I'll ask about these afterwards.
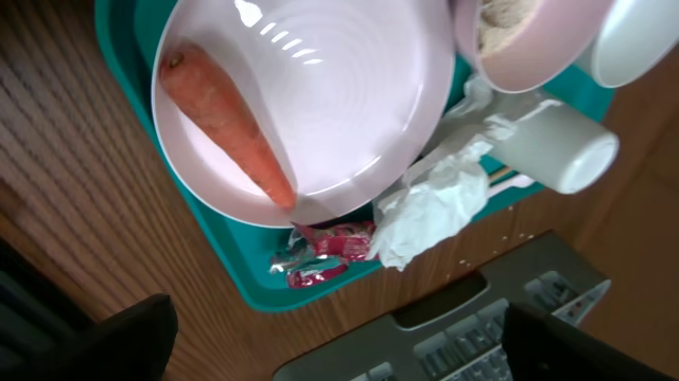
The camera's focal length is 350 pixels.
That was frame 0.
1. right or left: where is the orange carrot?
left
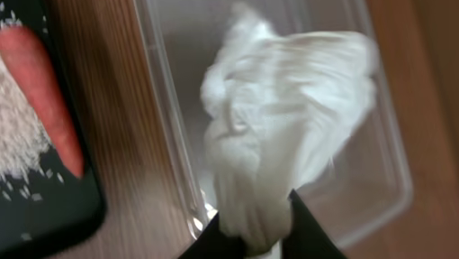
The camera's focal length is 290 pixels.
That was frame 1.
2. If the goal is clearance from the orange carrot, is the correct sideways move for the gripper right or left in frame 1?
right
